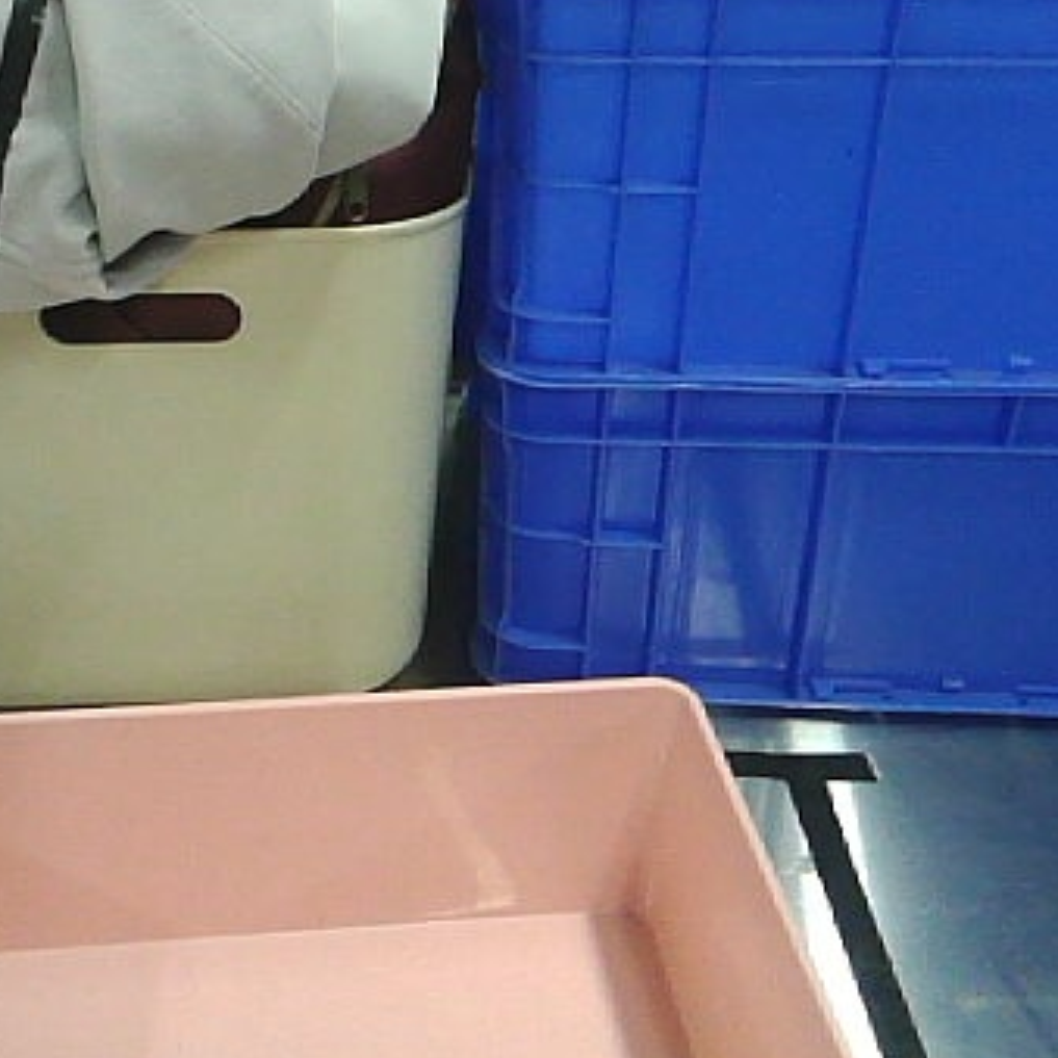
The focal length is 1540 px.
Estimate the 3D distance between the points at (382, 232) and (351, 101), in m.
0.094
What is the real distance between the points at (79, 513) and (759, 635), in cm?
29.9
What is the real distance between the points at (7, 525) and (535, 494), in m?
0.220
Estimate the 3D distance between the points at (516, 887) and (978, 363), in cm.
27.5
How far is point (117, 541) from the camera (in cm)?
63.9
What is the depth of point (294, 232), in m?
0.581
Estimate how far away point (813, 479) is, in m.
0.639
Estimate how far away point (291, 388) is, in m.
0.609
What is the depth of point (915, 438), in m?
0.630
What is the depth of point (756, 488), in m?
0.640
